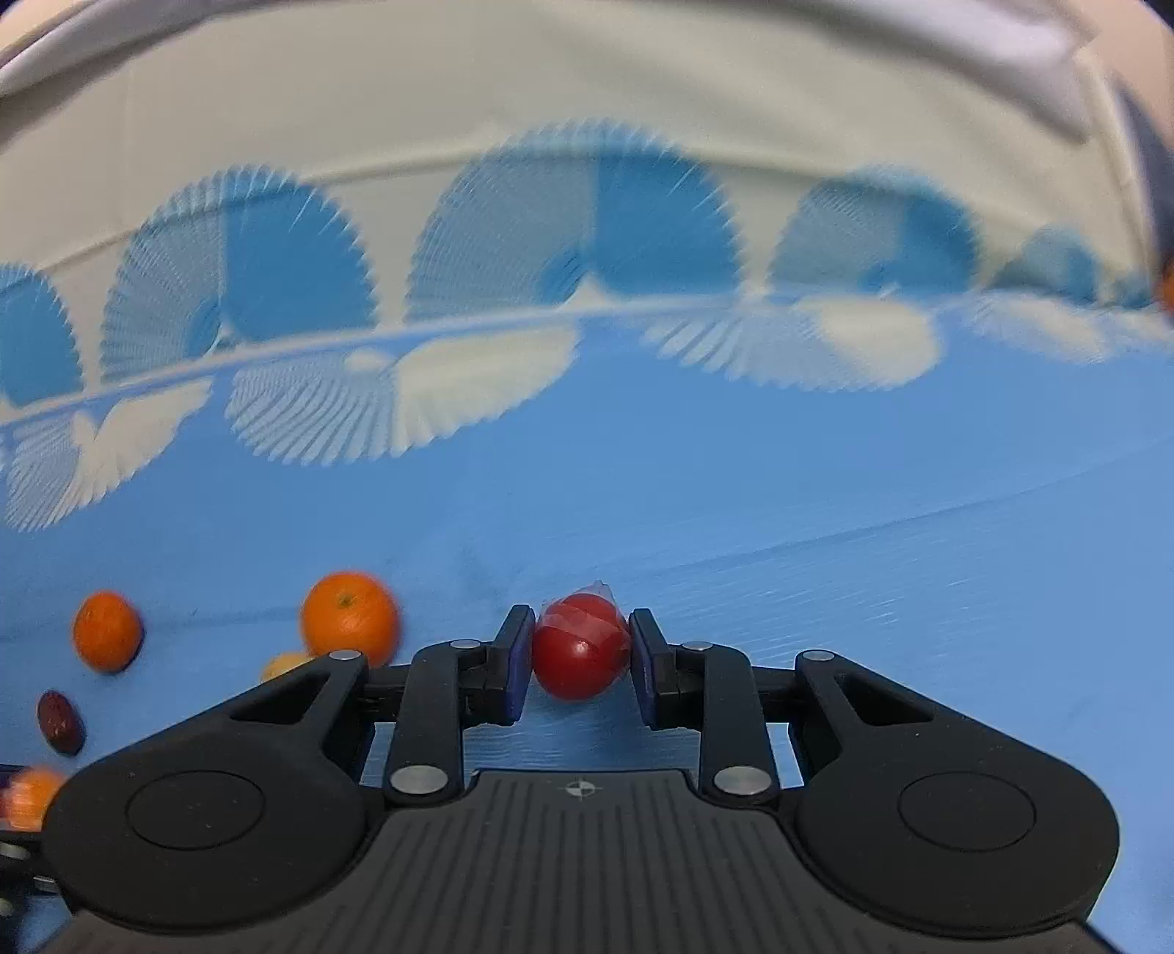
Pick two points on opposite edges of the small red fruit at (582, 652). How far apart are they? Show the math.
Real span ~ 2.5 cm
Opposite edges: (558, 599), (601, 693)
Apparent span = sqrt((601 - 558)**2 + (693 - 599)**2) = 103 px
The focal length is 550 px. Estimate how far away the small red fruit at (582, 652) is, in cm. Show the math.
Depth = focal length * real span / apparent span = 550 * 2.5 / 103 = 13.3 cm
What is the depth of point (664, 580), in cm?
19.4
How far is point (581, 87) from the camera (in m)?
0.339
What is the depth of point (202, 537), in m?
0.235
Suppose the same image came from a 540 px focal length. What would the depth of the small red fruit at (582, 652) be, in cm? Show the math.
Depth = focal length * real span / apparent span = 540 * 2.5 / 103 = 13.1 cm
